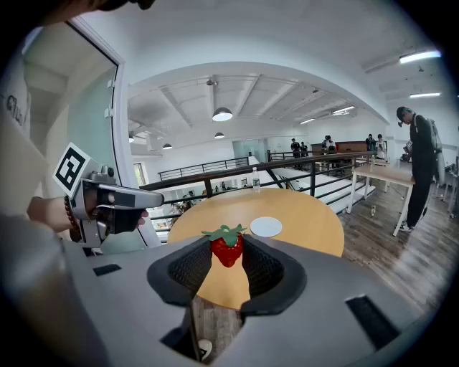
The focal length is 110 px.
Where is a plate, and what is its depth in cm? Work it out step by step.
Pixel: (265, 227)
Opposite edges: (249, 226), (282, 226)
Size in the image = 282 − 249 = 33 px
Physical size ≈ 16.2 cm
Distance = focal length × physical size / size in the image = 110 × 16.2 / 33 = 54.0 cm
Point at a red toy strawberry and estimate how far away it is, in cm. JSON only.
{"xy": [227, 249], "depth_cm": 9.8}
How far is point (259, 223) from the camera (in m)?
0.538
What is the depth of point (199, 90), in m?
3.013
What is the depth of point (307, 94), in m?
3.250
